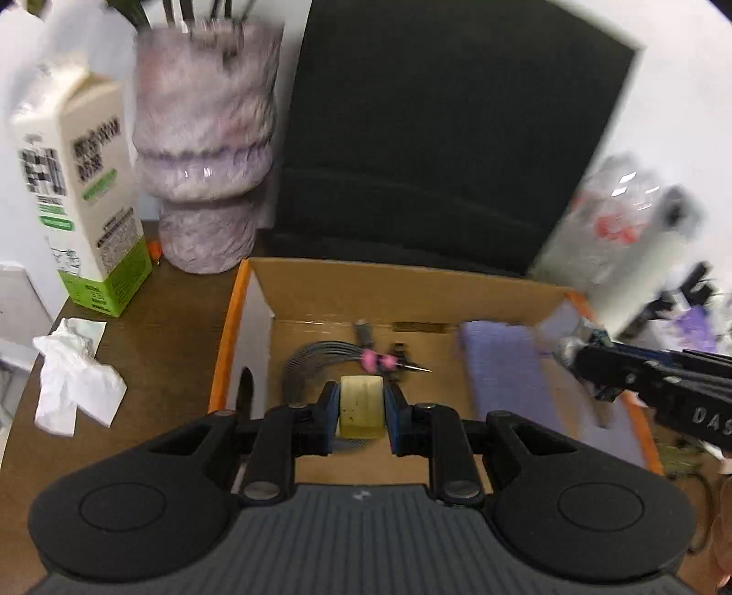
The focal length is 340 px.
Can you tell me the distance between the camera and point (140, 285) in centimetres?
28.5

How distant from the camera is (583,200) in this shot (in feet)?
1.201

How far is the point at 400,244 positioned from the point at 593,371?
0.197m

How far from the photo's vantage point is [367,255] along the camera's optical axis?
0.990ft

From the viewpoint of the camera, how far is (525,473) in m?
0.061

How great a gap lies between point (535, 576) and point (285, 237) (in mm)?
289

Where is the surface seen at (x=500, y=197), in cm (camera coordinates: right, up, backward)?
(11.5, 9.2, -26.2)

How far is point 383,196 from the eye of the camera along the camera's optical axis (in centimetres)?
26.6

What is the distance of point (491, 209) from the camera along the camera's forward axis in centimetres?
27.1

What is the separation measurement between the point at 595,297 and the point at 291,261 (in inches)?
14.26

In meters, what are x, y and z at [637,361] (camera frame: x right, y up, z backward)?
(0.130, -0.026, -0.123)

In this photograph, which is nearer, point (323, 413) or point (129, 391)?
point (323, 413)

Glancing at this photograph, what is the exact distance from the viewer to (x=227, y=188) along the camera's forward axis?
24.7 cm

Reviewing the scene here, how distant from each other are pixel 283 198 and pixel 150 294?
0.163m

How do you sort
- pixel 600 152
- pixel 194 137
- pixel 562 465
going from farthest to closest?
pixel 600 152
pixel 194 137
pixel 562 465

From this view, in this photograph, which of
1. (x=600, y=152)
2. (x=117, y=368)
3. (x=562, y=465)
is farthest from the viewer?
(x=600, y=152)

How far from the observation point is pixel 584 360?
0.504ft

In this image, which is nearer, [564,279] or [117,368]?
[117,368]

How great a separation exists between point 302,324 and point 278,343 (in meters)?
0.030

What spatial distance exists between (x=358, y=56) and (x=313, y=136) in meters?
0.069

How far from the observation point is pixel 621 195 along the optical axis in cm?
32.8

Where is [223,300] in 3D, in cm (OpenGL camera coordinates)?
(-13.2, 0.6, -30.2)

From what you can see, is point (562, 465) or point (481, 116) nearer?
point (562, 465)
